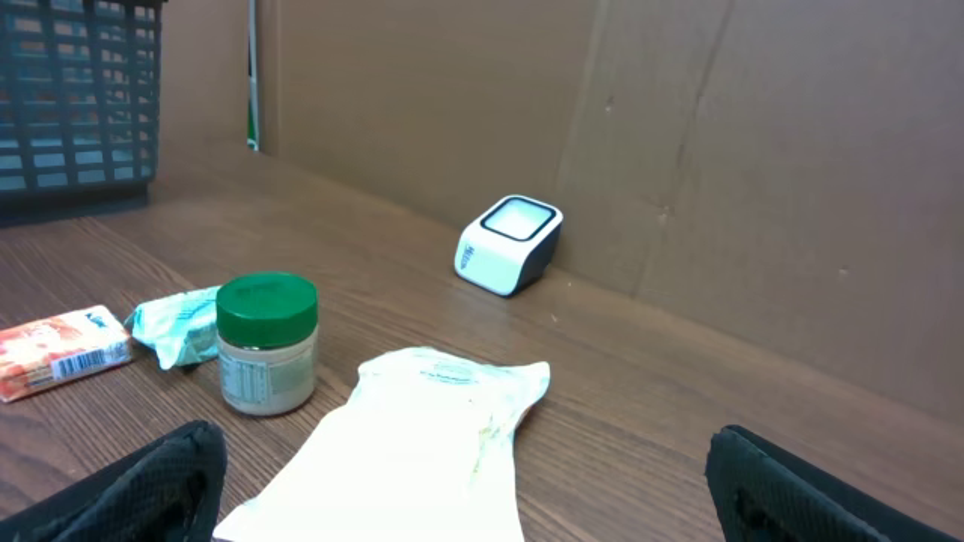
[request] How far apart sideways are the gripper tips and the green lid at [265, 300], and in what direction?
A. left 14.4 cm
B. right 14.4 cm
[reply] A. left 14.4 cm
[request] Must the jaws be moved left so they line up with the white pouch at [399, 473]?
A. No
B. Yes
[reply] B. Yes
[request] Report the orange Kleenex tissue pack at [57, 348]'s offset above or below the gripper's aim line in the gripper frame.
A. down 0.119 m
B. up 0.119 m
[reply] A. down 0.119 m
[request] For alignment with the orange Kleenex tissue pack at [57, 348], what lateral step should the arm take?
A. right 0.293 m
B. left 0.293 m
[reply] B. left 0.293 m
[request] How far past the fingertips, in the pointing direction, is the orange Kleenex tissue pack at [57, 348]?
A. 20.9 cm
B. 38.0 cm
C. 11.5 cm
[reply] A. 20.9 cm
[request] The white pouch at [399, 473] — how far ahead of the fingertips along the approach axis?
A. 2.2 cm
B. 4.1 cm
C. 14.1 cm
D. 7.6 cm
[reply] C. 14.1 cm
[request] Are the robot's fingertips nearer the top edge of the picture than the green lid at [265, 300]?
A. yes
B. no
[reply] B. no
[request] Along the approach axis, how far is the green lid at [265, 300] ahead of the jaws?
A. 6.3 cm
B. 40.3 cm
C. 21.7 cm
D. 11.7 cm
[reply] C. 21.7 cm
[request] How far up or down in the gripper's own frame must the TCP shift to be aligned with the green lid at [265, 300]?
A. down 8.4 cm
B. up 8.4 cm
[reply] A. down 8.4 cm
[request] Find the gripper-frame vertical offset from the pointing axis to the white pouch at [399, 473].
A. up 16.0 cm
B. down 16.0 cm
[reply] B. down 16.0 cm
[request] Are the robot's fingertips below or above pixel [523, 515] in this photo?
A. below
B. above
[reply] B. above
